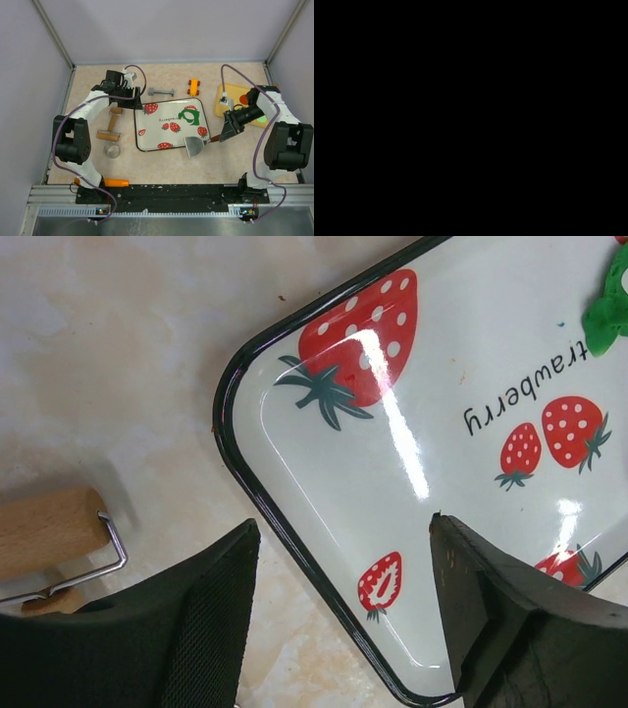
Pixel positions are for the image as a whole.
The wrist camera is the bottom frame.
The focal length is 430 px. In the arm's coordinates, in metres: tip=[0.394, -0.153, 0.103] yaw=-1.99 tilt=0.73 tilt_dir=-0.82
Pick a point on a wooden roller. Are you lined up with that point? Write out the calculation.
Wooden roller: pixel (18, 532)
Where the gripper would land if lowered straight down: (304, 481)
Error right in the picture ≈ -0.115 m
Error up in the picture ≈ -0.005 m
Picture right, in the arm's axes = (cos(yaw), sin(yaw)) = (cos(-1.99), sin(-1.99)) = (-0.407, -0.913)
Picture up, in the arm's axes = (-sin(yaw), cos(yaw)) = (0.913, -0.407)
Move = error right × picture right + error up × picture up = -0.115 × (-0.407, -0.913) + (-0.005) × (0.913, -0.407) = (0.042, 0.107) m
New position = tip + move = (0.394, -0.153) + (0.042, 0.107) = (0.436, -0.046) m
Distance to move = √(0.042² + 0.107²) = 0.115 m
Lined up (within 0.02 m)? 0.115 ≥ 0.02, so no
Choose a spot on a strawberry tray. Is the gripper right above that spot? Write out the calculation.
Strawberry tray: pixel (224, 424)
Where the gripper would land if lowered straight down: (304, 481)
Error right in the picture ≈ -0.038 m
Error up in the picture ≈ 0.031 m
Picture right, in the arm's axes = (cos(yaw), sin(yaw)) = (cos(-1.99), sin(-1.99)) = (-0.407, -0.913)
Picture up, in the arm's axes = (-sin(yaw), cos(yaw)) = (0.913, -0.407)
Move = error right × picture right + error up × picture up = -0.038 × (-0.407, -0.913) + 0.031 × (0.913, -0.407) = (0.044, 0.022) m
New position = tip + move = (0.394, -0.153) + (0.044, 0.022) = (0.438, -0.131) m
Distance to move = √(0.044² + 0.022²) = 0.049 m
Lined up (within 0.02 m)? 0.049 ≥ 0.02, so no
